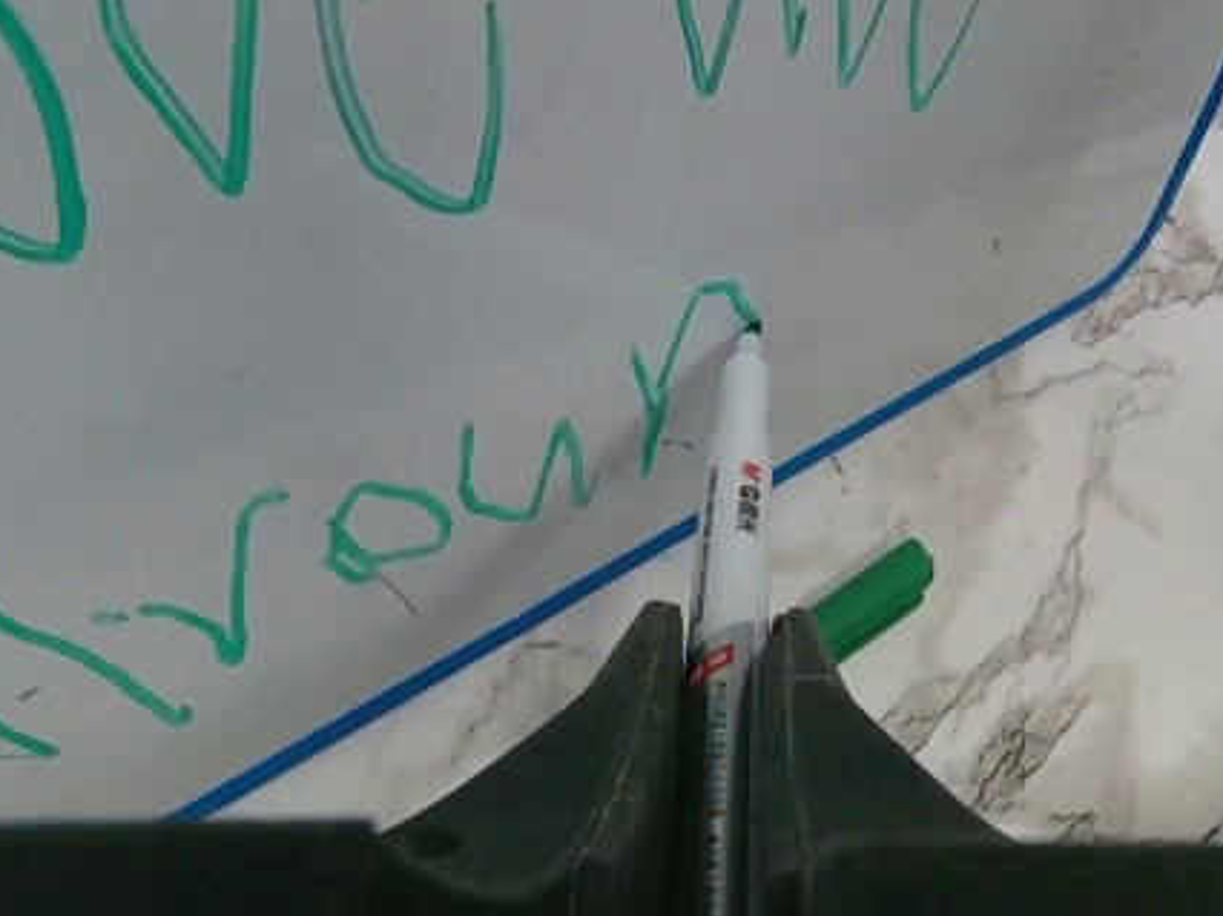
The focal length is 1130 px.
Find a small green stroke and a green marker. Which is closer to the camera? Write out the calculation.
Small green stroke: at (354, 564), depth ≈ 17.3 cm
Green marker: at (877, 595), depth ≈ 24.6 cm
Compare the depths: 17.3 < 24.6
Closer to the camera: small green stroke
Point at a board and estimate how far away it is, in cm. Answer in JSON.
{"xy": [343, 162], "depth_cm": 12.3}
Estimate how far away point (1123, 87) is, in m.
0.229
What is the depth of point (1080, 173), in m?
0.244
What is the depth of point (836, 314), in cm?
21.7
